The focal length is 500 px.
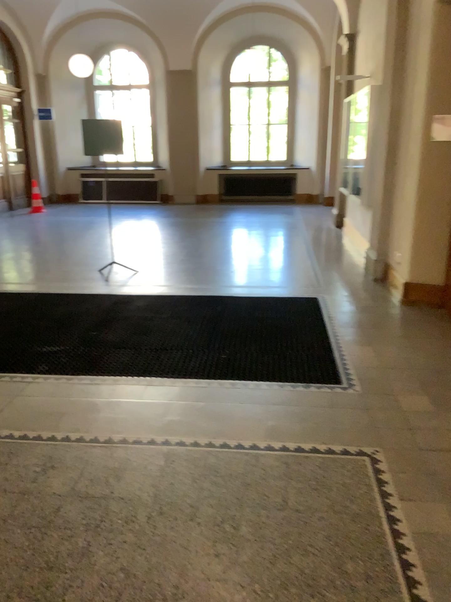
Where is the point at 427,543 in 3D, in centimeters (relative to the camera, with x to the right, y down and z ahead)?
(81, 100, 202)

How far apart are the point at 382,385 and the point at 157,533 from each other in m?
1.84

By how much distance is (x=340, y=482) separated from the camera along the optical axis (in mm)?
2367

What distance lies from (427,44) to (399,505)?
395 cm

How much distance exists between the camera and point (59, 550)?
6.52ft

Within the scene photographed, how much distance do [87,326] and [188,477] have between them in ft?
7.41

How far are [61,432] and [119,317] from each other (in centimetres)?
186

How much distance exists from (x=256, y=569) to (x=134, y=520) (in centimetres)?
57

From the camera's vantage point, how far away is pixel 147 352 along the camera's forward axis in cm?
383

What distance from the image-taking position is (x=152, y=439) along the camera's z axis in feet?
8.90

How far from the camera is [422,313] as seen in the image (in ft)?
15.4

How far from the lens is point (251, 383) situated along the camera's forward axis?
11.0 ft

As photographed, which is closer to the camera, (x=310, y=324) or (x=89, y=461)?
(x=89, y=461)

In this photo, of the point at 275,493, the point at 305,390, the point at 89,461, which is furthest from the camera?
the point at 305,390

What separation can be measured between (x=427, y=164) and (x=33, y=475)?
407 centimetres

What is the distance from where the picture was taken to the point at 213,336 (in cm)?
414

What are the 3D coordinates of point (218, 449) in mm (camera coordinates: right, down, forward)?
(-32, 808, 2633)

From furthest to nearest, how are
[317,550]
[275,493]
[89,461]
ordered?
[89,461] > [275,493] > [317,550]

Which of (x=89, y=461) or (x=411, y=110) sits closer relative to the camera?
(x=89, y=461)

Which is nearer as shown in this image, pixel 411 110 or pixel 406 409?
pixel 406 409

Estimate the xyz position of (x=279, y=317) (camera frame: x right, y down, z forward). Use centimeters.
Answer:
(50, 21, 455)

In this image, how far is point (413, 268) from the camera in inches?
191

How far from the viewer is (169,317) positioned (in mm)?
4547
